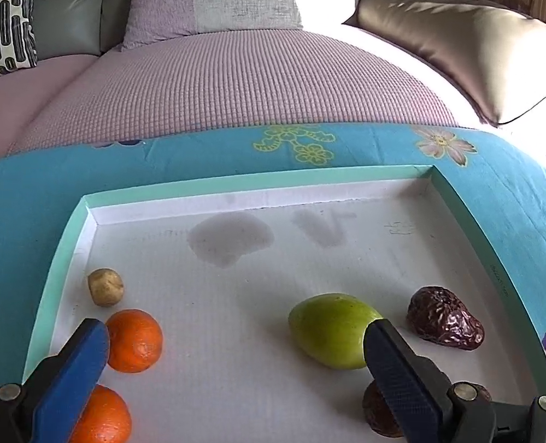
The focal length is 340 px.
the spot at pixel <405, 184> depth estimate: 26.8 cm
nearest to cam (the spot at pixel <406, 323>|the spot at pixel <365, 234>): The spot at pixel <406, 323>
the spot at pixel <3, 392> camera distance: 5.5 cm
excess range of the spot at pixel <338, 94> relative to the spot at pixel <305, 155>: 10.5 cm
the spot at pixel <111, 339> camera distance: 15.1 cm
